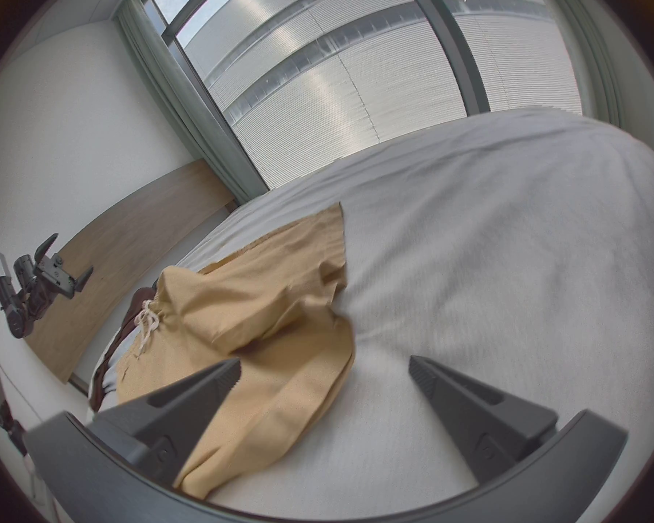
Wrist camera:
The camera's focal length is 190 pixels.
The distance from the camera to the point at x=476, y=247 is 118 mm.
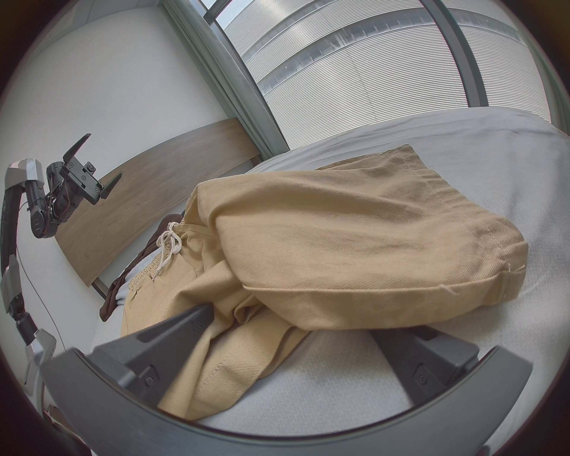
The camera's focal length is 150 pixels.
The distance from the camera to the point at x=347, y=103 is 789 mm.
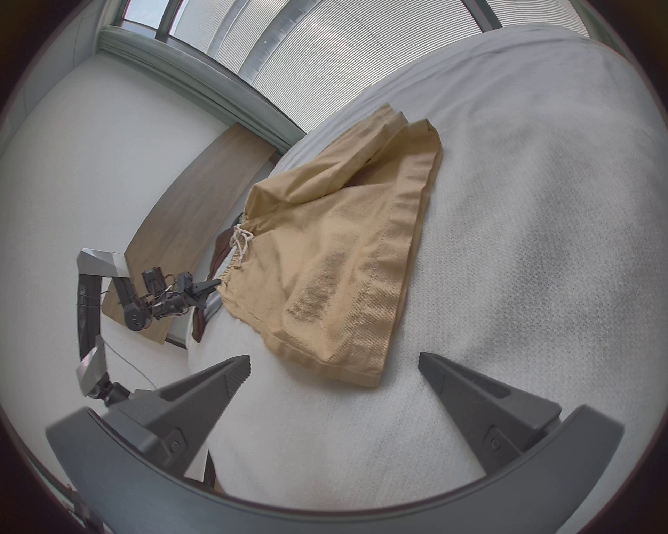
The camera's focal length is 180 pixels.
The distance from the camera to the point at x=412, y=293 is 100 mm.
